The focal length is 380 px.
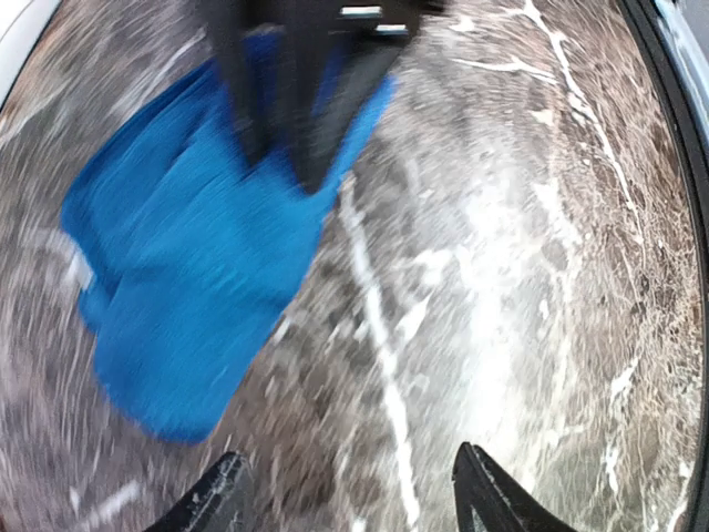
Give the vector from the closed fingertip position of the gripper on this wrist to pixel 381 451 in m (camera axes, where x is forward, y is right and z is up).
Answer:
(0.055, 0.013, -0.024)

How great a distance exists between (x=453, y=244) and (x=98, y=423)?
18.7 cm

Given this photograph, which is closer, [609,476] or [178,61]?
[609,476]

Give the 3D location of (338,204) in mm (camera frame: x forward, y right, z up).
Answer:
(170, -3, 28)

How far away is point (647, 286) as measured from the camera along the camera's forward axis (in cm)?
17.0

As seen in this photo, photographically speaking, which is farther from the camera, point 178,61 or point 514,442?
point 178,61

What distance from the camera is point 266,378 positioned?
0.152 metres

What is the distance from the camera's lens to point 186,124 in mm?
160

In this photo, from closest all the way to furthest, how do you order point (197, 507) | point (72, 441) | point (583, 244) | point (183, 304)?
point (197, 507) < point (183, 304) < point (72, 441) < point (583, 244)

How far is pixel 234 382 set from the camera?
0.387 ft

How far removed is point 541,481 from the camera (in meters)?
0.145

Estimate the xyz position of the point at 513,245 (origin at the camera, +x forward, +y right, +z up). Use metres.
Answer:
(0.171, 0.081, 0.010)

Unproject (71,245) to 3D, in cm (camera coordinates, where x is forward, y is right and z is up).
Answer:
(15.9, -13.9, 1.1)

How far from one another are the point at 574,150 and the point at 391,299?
142mm

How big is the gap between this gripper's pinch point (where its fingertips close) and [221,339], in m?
0.055

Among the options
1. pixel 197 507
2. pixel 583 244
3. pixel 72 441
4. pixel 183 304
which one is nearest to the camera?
pixel 197 507

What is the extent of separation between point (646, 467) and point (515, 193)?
0.575 ft

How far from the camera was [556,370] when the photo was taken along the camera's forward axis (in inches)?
6.22

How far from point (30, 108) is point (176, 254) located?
0.199m

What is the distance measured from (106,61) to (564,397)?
0.325 m

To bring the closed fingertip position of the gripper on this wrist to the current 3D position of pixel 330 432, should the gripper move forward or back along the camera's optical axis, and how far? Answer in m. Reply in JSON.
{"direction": "forward", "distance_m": 0.055}

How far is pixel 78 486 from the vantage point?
0.434ft

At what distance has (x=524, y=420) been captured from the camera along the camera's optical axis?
0.499ft

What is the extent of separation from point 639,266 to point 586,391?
8.1 cm

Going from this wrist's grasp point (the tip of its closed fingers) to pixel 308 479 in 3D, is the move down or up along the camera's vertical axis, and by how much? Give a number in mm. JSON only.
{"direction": "down", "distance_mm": 35}

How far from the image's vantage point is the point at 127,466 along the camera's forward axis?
0.452 ft

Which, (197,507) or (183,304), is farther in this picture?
(183,304)
